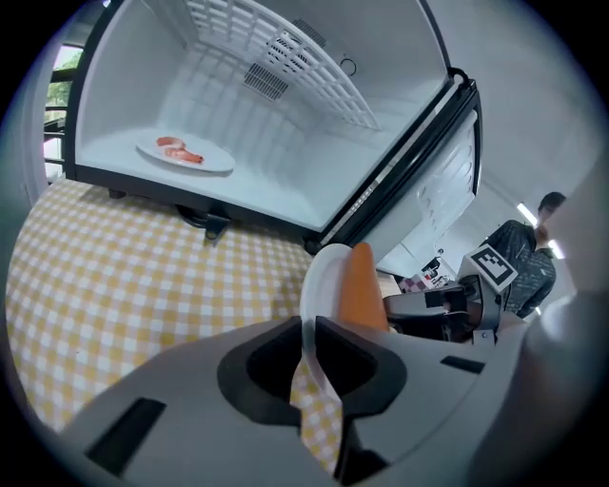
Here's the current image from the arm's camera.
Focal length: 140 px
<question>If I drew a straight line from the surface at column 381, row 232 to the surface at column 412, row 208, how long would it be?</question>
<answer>2.6 inches</answer>
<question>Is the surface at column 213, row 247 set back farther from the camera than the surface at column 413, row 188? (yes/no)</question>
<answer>No</answer>
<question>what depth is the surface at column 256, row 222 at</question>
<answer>8.1 inches</answer>
